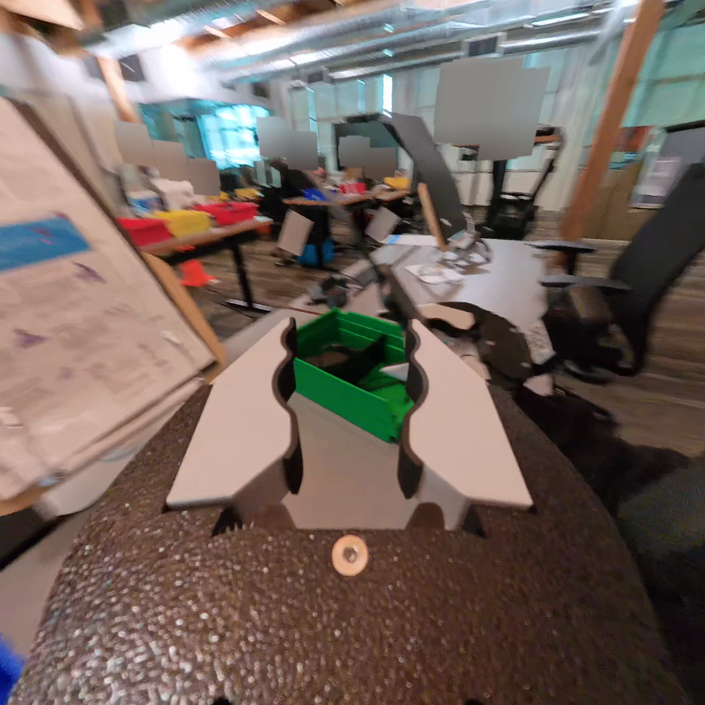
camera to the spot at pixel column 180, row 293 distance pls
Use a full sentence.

From the lens, the spot at pixel column 180, row 293 is about 50cm away.

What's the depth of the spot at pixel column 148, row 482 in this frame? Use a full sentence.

Seen from the camera, the spot at pixel column 148, row 482 lies at a depth of 6cm.

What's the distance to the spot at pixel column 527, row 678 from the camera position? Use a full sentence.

The spot at pixel column 527, row 678 lies at roughly 4cm from the camera.

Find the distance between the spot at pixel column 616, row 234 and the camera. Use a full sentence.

The spot at pixel column 616, row 234 appears at a camera distance of 416cm.

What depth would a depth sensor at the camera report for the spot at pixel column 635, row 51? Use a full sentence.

Relative to the camera, the spot at pixel column 635, row 51 sits at a depth of 249cm.

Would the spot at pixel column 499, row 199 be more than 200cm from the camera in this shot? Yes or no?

yes

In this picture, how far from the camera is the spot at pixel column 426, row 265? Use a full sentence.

Seen from the camera, the spot at pixel column 426, row 265 lies at a depth of 128cm.

